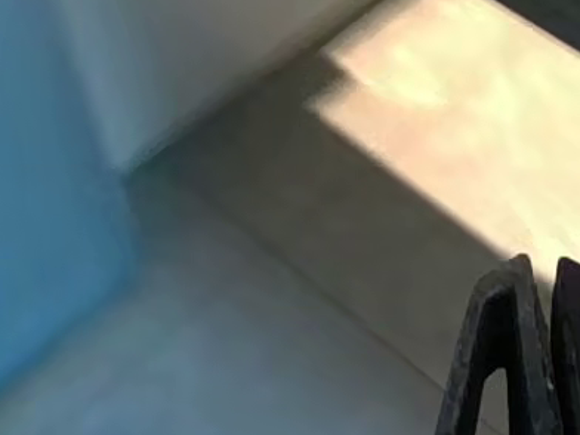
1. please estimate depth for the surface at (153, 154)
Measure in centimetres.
140.9 centimetres
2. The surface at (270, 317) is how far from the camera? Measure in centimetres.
127.3 centimetres
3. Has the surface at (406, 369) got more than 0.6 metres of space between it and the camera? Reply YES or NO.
YES
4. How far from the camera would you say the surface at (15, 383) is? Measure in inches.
48.2 inches
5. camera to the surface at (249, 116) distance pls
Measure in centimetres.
144.2 centimetres
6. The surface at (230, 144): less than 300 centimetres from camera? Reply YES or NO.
YES
